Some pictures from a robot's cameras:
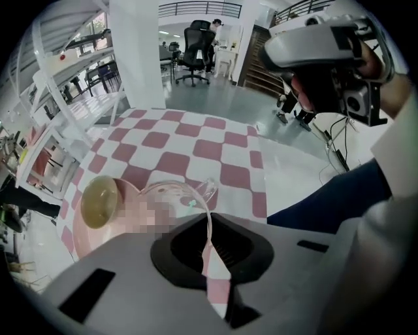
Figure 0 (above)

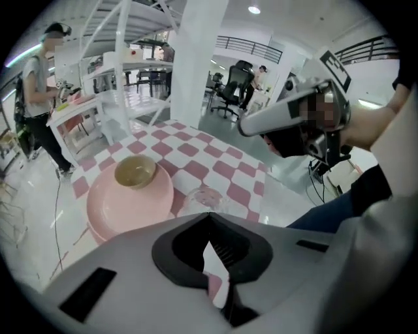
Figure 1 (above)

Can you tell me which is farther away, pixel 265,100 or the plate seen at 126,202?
That's pixel 265,100.
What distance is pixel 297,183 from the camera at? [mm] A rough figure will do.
Pixel 297,183 sits about 1212 mm away.
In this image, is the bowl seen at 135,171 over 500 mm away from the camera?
no
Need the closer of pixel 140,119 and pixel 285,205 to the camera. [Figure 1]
Pixel 285,205 sits closer.
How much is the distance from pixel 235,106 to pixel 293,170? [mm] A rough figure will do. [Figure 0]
Around 1236 mm, point to point.
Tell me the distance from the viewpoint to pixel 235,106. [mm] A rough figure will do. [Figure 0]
1396 mm or so.
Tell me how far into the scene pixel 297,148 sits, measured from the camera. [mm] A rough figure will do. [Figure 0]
Somewhere near 1147 mm.
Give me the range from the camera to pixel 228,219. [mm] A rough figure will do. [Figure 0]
About 90 mm from the camera.
